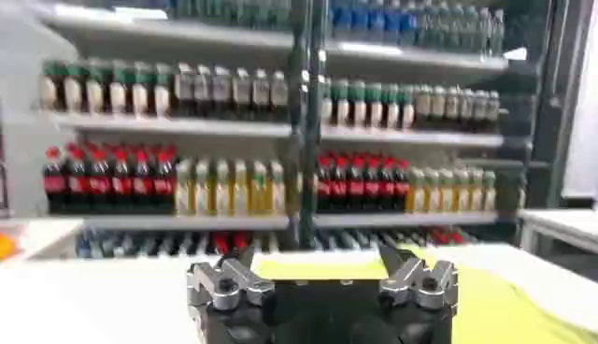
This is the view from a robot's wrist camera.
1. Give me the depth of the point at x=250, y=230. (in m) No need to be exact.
1.36 m
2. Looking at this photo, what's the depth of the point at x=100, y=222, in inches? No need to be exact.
41 in
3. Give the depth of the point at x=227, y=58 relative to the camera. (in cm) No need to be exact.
135 cm
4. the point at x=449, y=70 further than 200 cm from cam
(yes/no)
no
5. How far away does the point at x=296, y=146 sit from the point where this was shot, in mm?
1145 mm
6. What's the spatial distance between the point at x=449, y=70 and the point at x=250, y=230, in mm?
1180 mm
